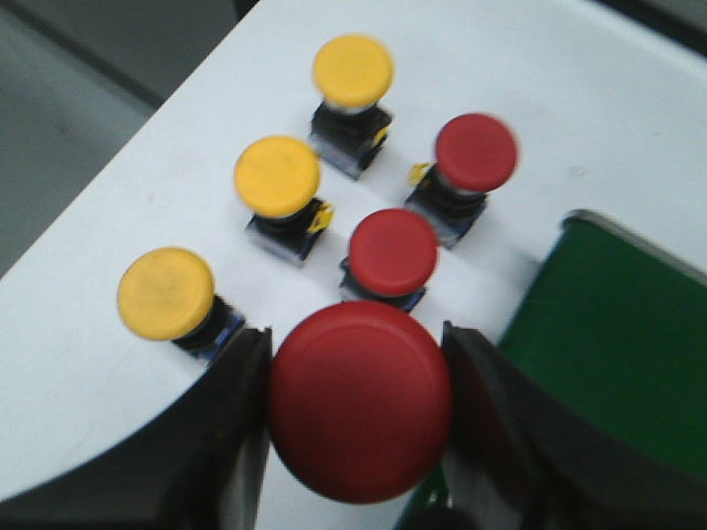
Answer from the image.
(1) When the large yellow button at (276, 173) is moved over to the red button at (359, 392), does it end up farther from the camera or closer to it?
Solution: closer
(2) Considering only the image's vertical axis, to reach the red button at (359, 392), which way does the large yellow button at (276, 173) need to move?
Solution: down
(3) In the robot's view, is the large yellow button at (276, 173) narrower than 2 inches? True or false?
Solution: true
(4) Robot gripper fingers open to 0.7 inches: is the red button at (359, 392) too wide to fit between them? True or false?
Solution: true
